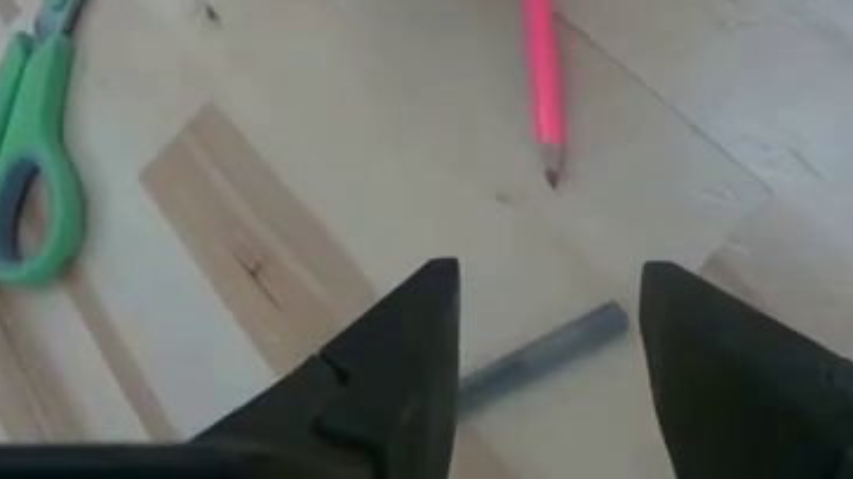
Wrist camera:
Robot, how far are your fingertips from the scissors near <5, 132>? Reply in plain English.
Measured at the fingertips, my distance to the scissors near <5, 132> is 248 millimetres.
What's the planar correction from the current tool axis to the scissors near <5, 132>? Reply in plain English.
The alignment correction needed for the scissors near <5, 132> in the end effector's frame is 183 millimetres left and 32 millimetres down.
